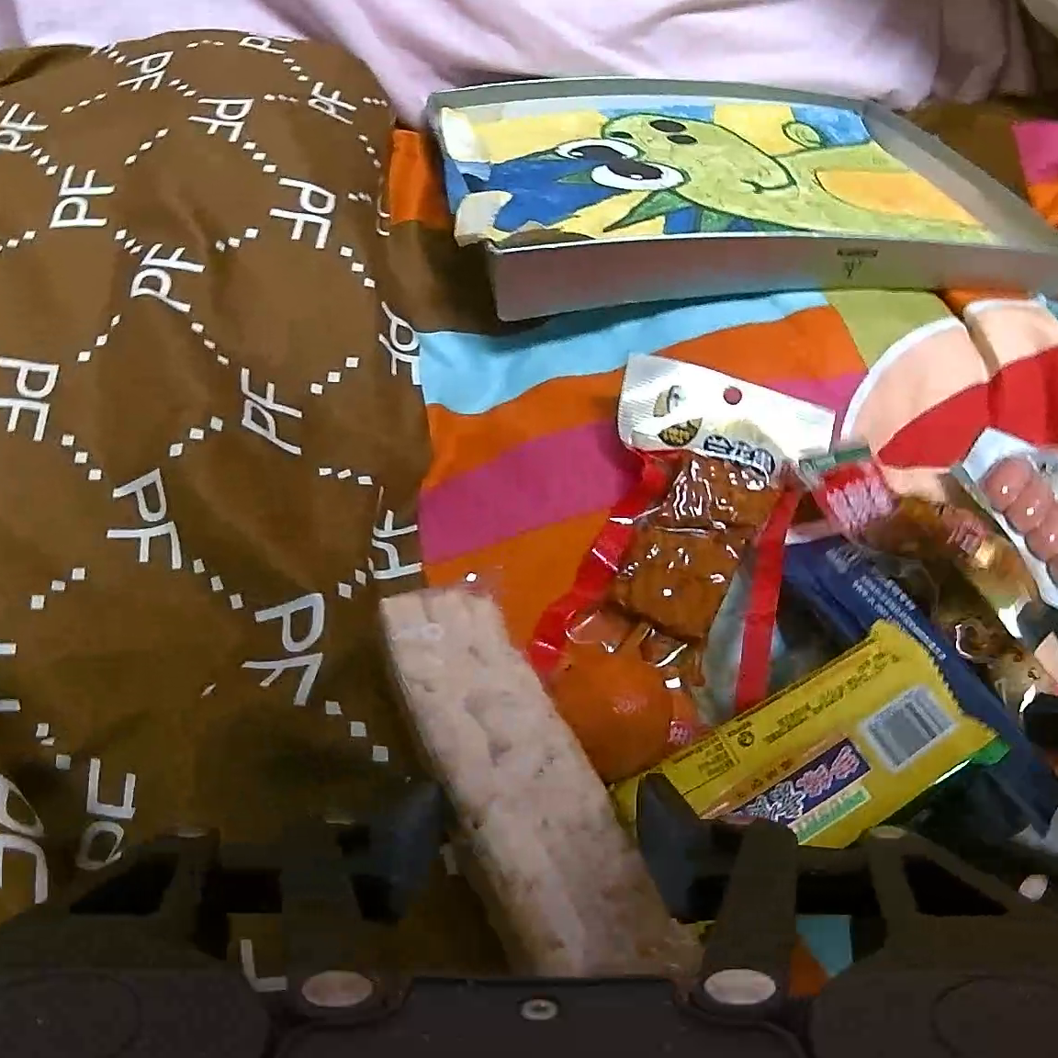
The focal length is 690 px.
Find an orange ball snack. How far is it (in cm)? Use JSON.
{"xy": [624, 719], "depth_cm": 18.0}
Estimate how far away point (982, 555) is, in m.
0.215
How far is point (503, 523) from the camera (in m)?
0.231
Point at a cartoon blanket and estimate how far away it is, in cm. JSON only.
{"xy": [533, 471], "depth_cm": 24.0}
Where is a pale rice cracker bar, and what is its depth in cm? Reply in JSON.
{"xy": [505, 728], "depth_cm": 16.6}
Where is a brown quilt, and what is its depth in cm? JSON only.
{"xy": [73, 407], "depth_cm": 19.2}
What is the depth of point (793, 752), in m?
0.170
